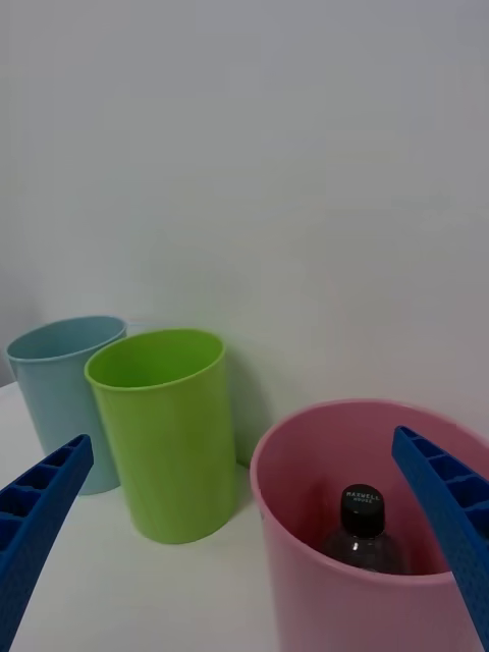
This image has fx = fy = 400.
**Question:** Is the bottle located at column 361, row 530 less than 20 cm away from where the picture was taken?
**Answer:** nope

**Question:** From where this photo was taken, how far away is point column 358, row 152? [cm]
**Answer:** Maybe 33.5 cm.

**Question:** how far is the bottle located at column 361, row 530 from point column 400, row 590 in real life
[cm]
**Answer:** Roughly 9.1 cm.

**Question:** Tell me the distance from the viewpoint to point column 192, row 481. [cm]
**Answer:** Approximately 45.9 cm.

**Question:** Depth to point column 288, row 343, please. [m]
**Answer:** 0.460 m, roughly.

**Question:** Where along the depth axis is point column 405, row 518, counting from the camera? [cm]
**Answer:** The camera is 33.8 cm from point column 405, row 518.

